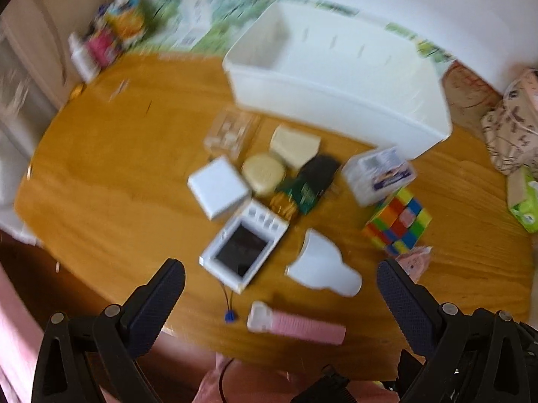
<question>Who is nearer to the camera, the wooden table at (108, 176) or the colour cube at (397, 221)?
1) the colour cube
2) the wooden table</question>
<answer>1</answer>
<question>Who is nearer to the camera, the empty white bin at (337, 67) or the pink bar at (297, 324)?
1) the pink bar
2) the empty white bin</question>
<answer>1</answer>
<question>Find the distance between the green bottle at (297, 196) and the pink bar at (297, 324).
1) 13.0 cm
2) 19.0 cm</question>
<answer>1</answer>
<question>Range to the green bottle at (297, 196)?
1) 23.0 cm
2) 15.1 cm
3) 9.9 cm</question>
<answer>1</answer>
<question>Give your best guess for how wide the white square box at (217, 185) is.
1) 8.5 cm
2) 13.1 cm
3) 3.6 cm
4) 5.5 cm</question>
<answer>4</answer>
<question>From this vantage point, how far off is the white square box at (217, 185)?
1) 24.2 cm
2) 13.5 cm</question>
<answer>1</answer>
